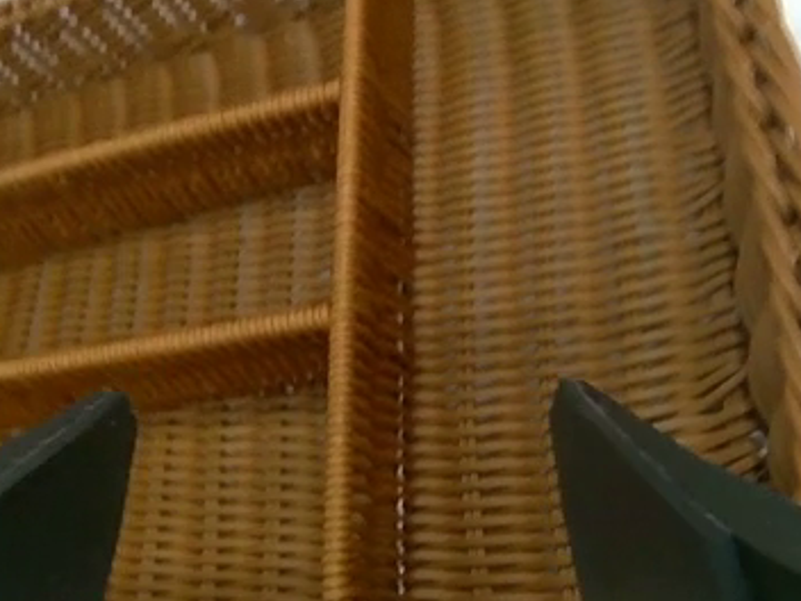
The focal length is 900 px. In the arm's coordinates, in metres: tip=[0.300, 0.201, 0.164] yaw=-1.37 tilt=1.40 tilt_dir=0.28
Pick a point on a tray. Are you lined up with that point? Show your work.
Tray: at (428, 135)
Spot straight below the gripper: (559, 567)
Offset right in the image ≈ -0.028 m
Offset up in the image ≈ 0.161 m
Image right, in the arm's axes = (cos(yaw), sin(yaw)) = (cos(-1.37), sin(-1.37)) = (0.199, -0.980)
Image up, in the arm's axes = (-sin(yaw), cos(yaw)) = (0.980, 0.199)
Move = offset right × image right + offset up × image up = -0.028 × (0.199, -0.980) + 0.161 × (0.980, 0.199) = (0.152, 0.059) m
New position = tip + move = (0.300, 0.201) + (0.152, 0.059) = (0.452, 0.260) m
Length of the move = √(0.152² + 0.059²) = 0.163 m
Lined up (within 0.02 m)? 0.163 ≥ 0.02, so no
